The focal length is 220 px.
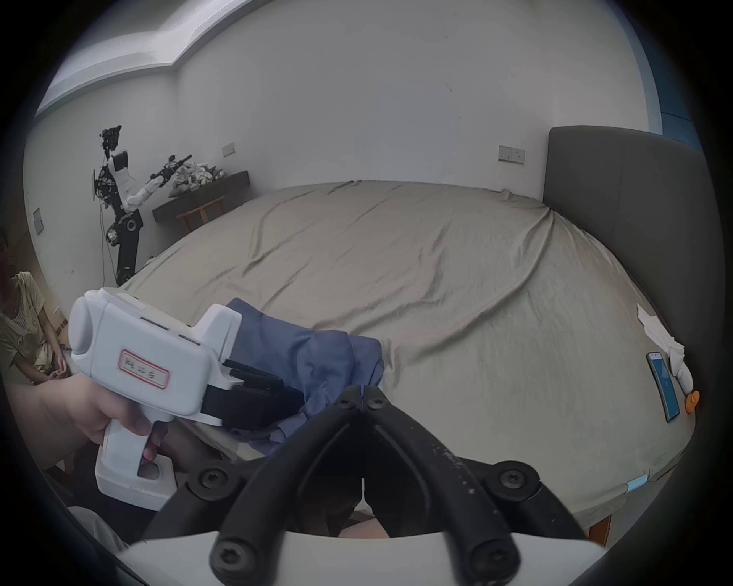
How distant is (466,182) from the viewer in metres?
1.16

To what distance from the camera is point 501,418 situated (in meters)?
0.19

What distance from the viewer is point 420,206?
0.80 meters

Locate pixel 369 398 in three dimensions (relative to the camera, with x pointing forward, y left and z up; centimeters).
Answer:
(8.8, -0.1, -4.6)

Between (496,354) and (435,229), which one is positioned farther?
(435,229)

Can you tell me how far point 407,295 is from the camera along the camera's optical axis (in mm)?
373

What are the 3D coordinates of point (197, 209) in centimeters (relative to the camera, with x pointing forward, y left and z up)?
(115.8, 119.8, 59.9)

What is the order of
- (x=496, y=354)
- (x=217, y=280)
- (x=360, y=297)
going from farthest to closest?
(x=217, y=280) → (x=360, y=297) → (x=496, y=354)

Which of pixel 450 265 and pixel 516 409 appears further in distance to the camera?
pixel 450 265

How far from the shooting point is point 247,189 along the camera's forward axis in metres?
1.61

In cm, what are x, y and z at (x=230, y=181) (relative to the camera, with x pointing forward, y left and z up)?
(137.5, 110.5, 90.9)

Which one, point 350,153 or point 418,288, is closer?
point 418,288

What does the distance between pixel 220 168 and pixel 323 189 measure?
4.167 feet

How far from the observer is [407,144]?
44.30 inches

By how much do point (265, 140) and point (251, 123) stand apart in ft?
0.73

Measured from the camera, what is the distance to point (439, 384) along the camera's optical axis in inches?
9.36

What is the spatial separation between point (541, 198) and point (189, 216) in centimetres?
256.3

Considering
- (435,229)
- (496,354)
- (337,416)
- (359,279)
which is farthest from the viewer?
(435,229)

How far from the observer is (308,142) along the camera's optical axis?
49.46 inches

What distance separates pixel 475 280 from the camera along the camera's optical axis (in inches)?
15.47

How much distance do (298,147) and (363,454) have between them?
1737 millimetres

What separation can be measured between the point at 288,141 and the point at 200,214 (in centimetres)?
84.4

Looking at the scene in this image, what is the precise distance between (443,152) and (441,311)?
1.22 meters
